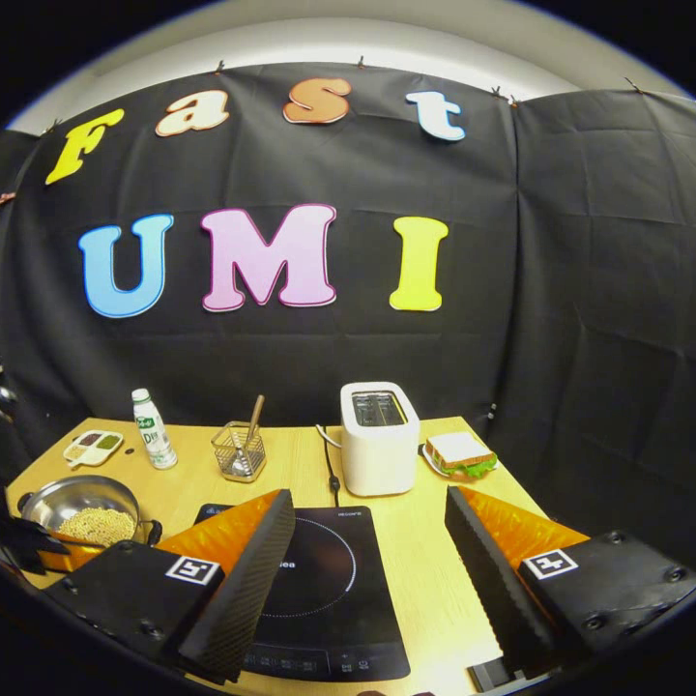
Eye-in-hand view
21 cm of clearance, enough for the white toaster located at (379, 443)?
Options: Yes | No
Answer: Yes
What is the distance between the camera and the white bottle located at (147, 417)?
Options: 109.3 cm | 51.9 cm | 24.7 cm
Answer: 51.9 cm
Please estimate how far the white toaster located at (379, 443) lies from the white bottle located at (147, 417).
Options: 12.2 cm | 24.2 cm | 47.9 cm
Answer: 47.9 cm
